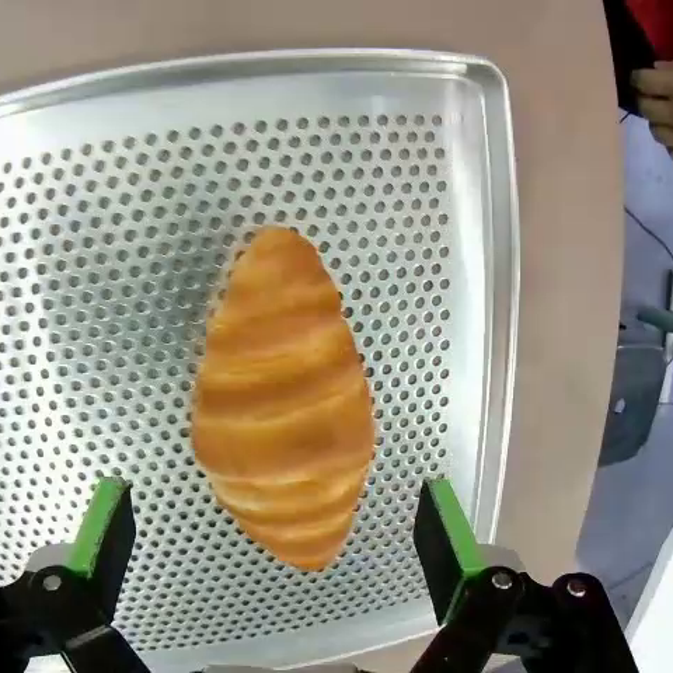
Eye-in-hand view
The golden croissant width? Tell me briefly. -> The real-world width of the golden croissant is close to 6.4 cm.
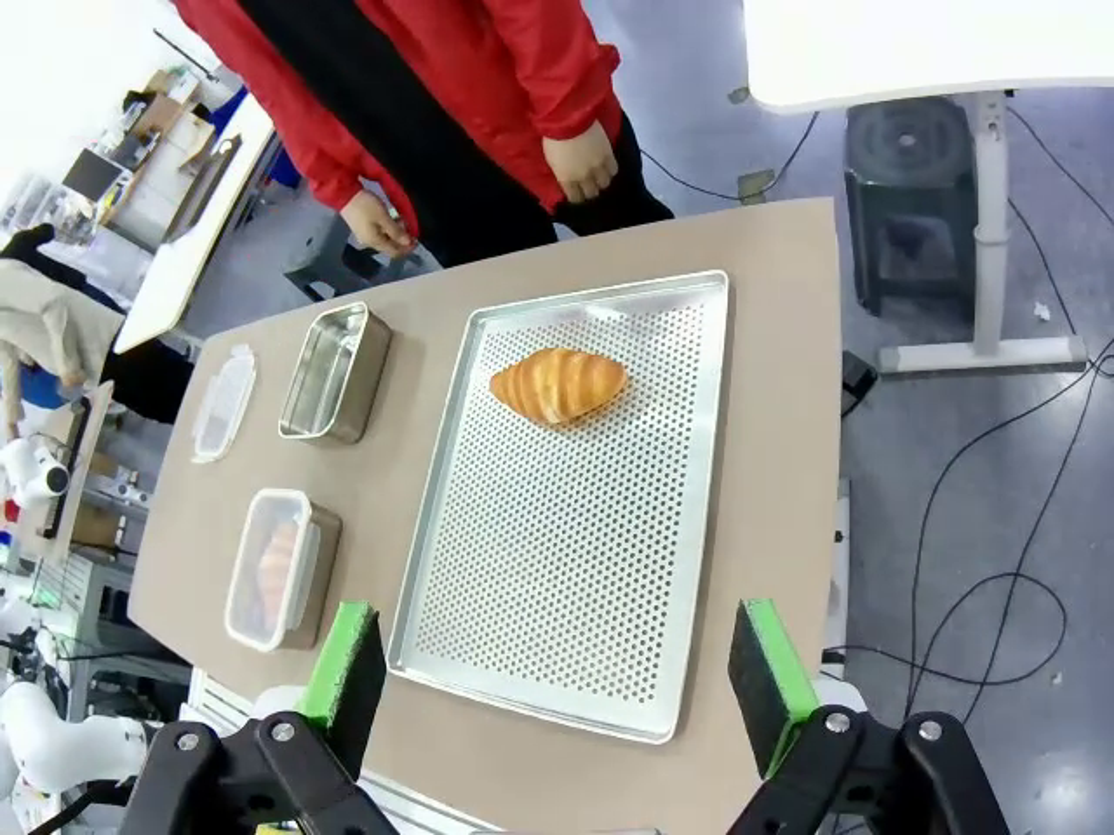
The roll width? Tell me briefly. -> The real-world width of the roll is close to 7.2 cm.
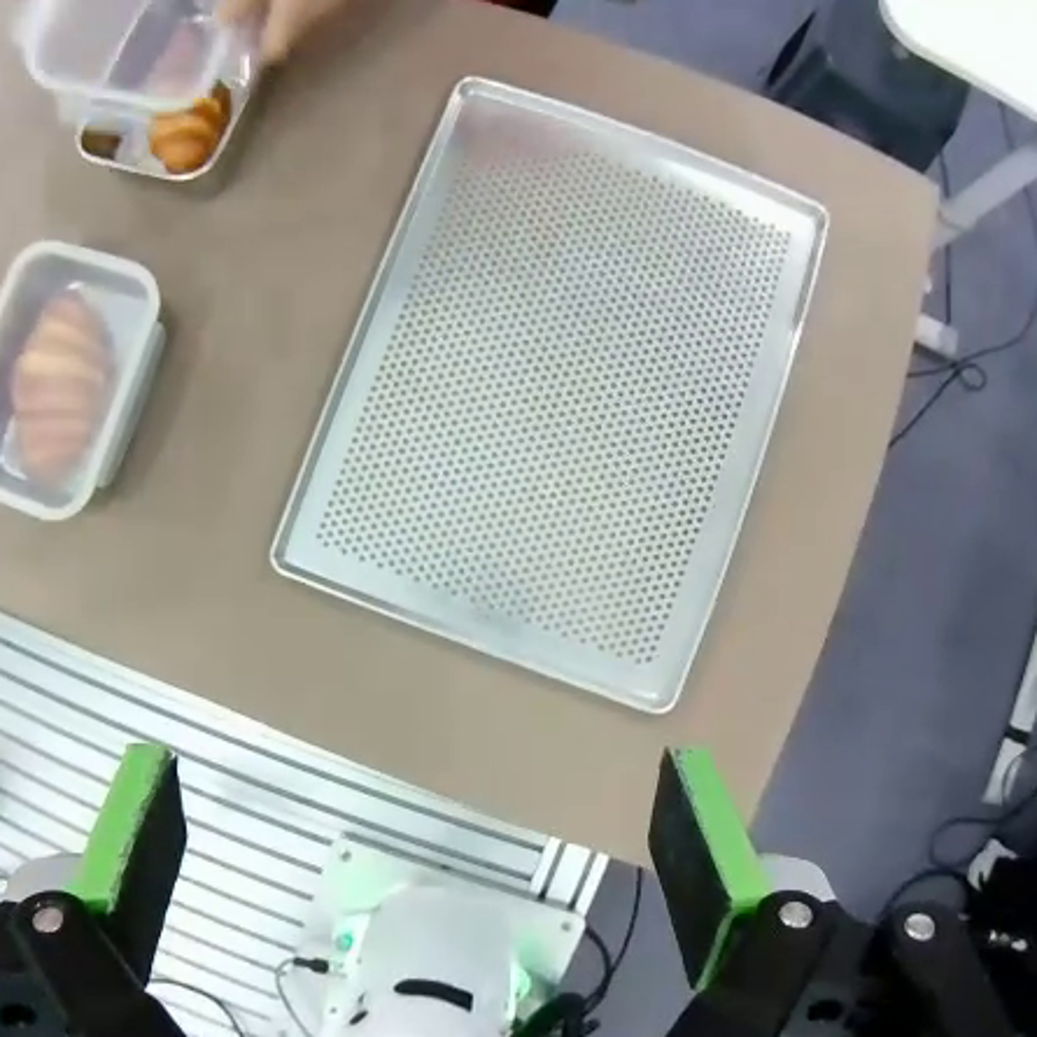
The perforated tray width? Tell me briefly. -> The real-world width of the perforated tray is close to 31.1 cm.
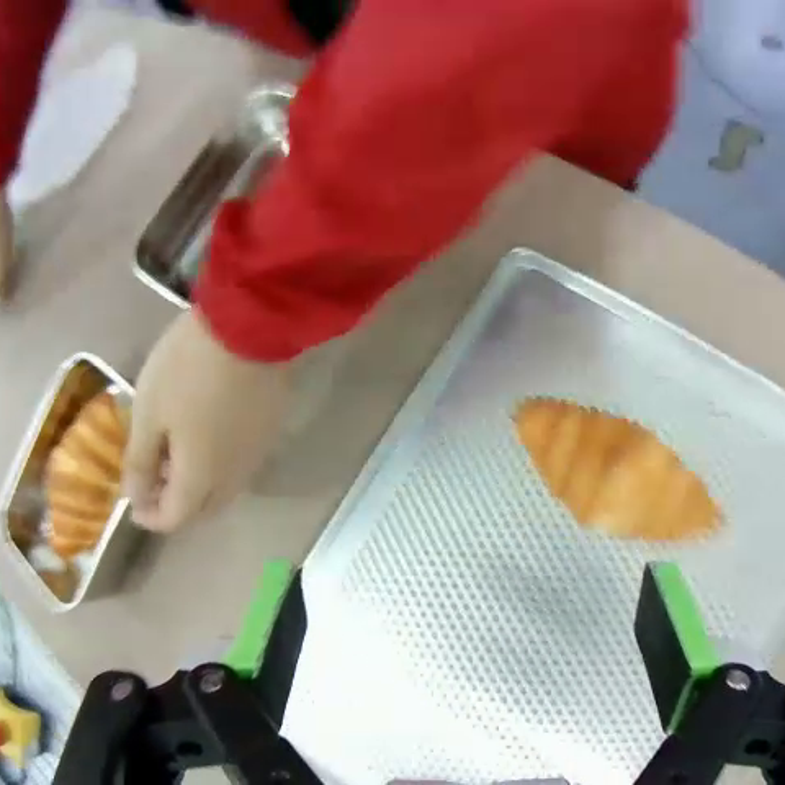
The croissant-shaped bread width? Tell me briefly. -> The real-world width of the croissant-shaped bread is close to 6.7 cm.
